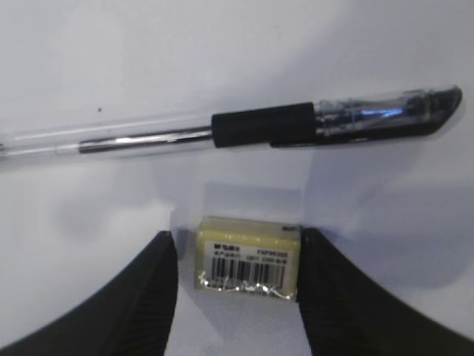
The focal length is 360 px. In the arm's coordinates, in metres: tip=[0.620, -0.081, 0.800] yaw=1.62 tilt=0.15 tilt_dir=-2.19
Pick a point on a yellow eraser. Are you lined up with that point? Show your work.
Yellow eraser: at (248, 259)
Going straight down, the gripper lands at: (234, 240)
Error right in the image: about 0.005 m
Error up in the image: about 0.003 m
Image right, in the arm's axes = (cos(yaw), sin(yaw)) = (cos(1.62), sin(1.62)) = (-0.049, 0.999)
Image up, in the arm's axes = (-sin(yaw), cos(yaw)) = (-0.999, -0.049)
Move = error right * image right + error up * image up = 0.005 * (-0.049, 0.999) + 0.003 * (-0.999, -0.049) = (-0.003, 0.005) m
Goal = tip + move = (0.620, -0.081) + (-0.003, 0.005) = (0.617, -0.076) m
Length of the move = sqrt((-0.003)^2 + 0.005^2) = 0.006 m
Lined up (within 0.02 m)? 0.006 < 0.02, so yes
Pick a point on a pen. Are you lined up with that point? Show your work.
Pen: at (259, 127)
Going straight down, the gripper lands at: (234, 240)
Error right in the image: about 0.007 m
Error up in the image: about 0.041 m
Image right, in the arm's axes = (cos(yaw), sin(yaw)) = (cos(1.62), sin(1.62)) = (-0.049, 0.999)
Image up, in the arm's axes = (-sin(yaw), cos(yaw)) = (-0.999, -0.049)
Move = error right * image right + error up * image up = 0.007 * (-0.049, 0.999) + 0.041 * (-0.999, -0.049) = (-0.041, 0.005) m
Goal = tip + move = (0.620, -0.081) + (-0.041, 0.005) = (0.579, -0.076) m
Length of the move = sqrt((-0.041)^2 + 0.005^2) = 0.041 m
Lined up (within 0.02 m)? 0.041 >= 0.02, so no
